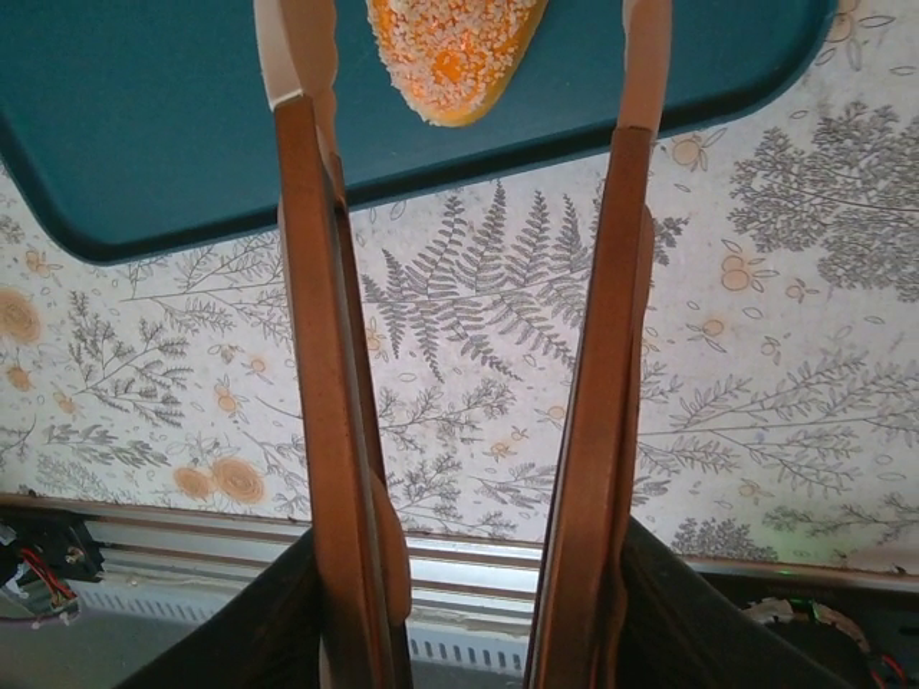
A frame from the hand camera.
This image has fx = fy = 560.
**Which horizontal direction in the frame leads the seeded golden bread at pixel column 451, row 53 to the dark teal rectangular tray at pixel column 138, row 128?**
Left

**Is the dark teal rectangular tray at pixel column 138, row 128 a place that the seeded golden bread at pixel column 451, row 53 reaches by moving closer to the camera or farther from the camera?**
Farther

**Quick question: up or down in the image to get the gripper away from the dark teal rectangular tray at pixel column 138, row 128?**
Down

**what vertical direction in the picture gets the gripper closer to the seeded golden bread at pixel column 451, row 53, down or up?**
Up

